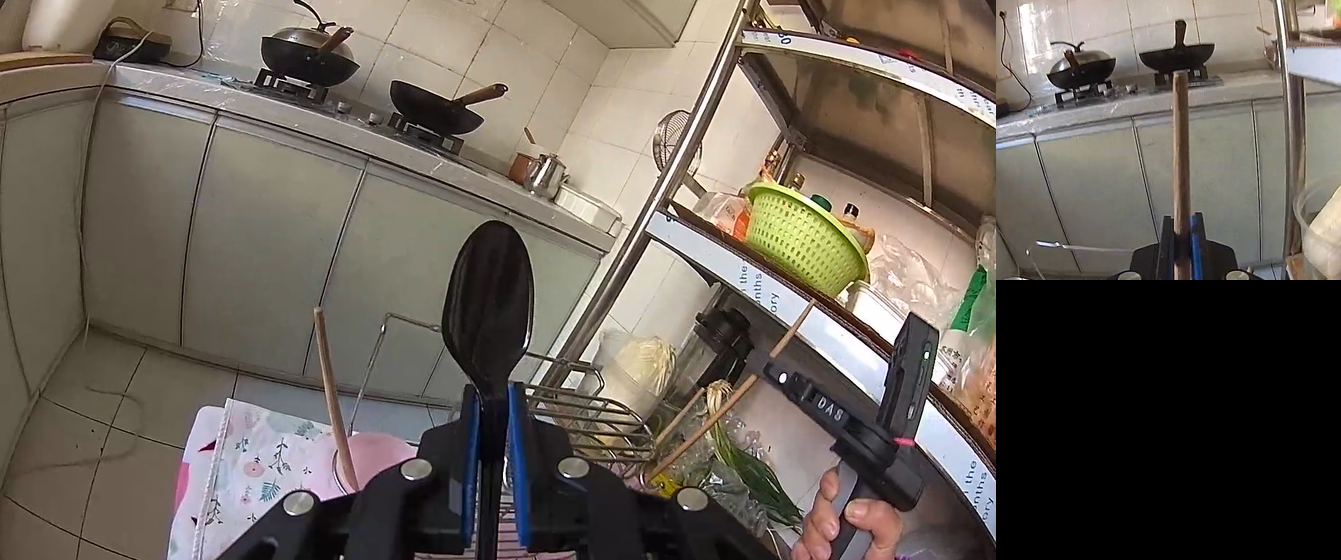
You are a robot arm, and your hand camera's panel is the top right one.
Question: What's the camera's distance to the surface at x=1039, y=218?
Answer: Roughly 43.6 inches.

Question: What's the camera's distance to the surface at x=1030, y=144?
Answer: Roughly 39.8 inches.

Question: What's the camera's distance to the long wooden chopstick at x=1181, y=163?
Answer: Roughly 4.5 inches.

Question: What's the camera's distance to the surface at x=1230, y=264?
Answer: Roughly 3.5 inches.

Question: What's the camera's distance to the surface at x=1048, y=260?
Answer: Roughly 46.7 inches.

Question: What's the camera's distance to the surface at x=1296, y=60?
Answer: Roughly 14.4 inches.

